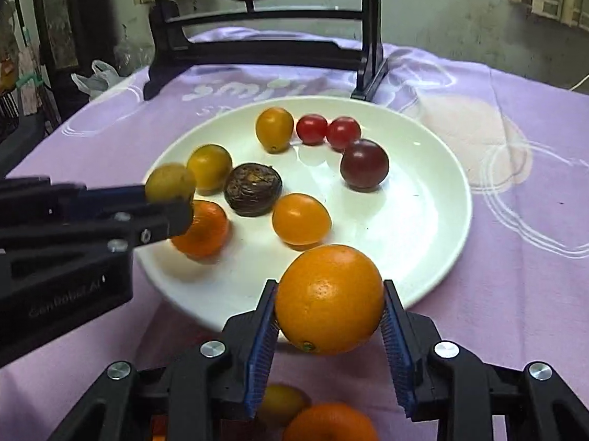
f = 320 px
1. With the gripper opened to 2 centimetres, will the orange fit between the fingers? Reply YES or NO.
NO
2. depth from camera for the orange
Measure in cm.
9.7 centimetres
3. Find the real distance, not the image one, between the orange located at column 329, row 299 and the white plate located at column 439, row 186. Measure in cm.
17.8 centimetres
